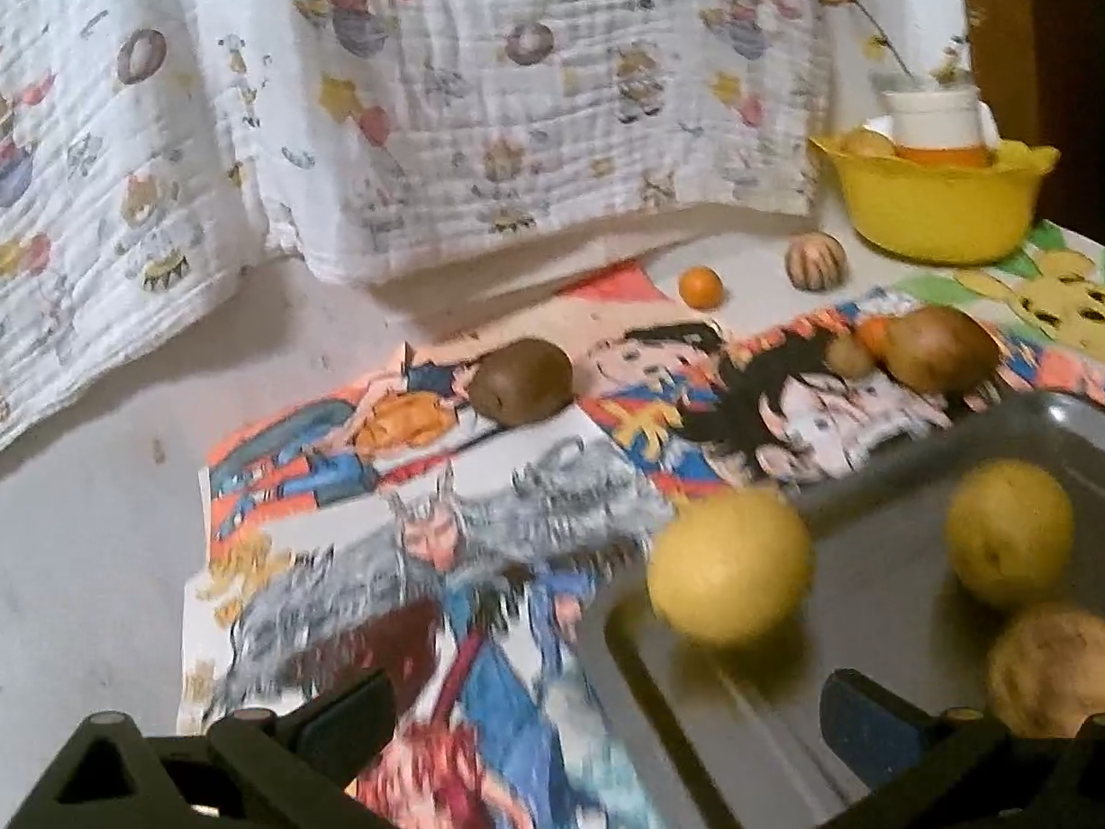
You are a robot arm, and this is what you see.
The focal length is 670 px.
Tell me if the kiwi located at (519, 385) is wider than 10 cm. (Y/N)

N

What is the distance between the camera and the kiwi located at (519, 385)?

37.6 cm

